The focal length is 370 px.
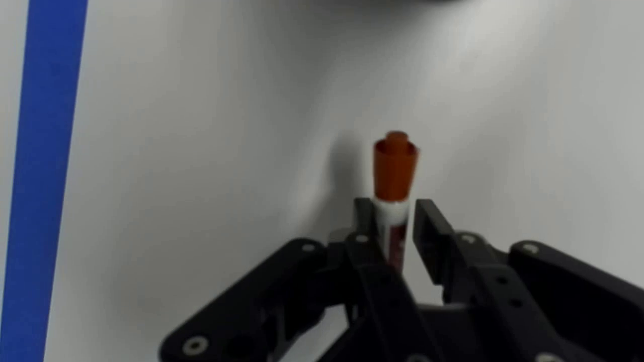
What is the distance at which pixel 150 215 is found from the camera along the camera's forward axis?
0.189 metres

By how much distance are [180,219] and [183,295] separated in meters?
0.044

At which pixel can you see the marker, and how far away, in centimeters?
(395, 171), 14.5 centimeters

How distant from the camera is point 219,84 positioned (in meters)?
0.175

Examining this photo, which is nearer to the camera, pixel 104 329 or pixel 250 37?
pixel 250 37

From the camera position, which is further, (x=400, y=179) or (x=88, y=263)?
(x=88, y=263)

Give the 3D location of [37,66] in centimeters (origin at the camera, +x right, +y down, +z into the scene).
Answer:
(-13.0, -5.3, 16.8)

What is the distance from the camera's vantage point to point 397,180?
14.7cm

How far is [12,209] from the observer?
7.23 inches

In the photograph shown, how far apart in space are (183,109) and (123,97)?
0.092 ft

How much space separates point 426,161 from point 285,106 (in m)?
0.077

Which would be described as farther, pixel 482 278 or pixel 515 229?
pixel 515 229

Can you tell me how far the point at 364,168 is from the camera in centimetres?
19.0

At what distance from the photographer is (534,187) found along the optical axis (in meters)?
0.198

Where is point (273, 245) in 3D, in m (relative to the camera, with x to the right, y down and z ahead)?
(-0.027, 0.034, 0.198)

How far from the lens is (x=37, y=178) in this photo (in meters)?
0.181

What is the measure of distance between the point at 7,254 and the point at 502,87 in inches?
10.41

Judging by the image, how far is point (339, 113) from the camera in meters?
0.182
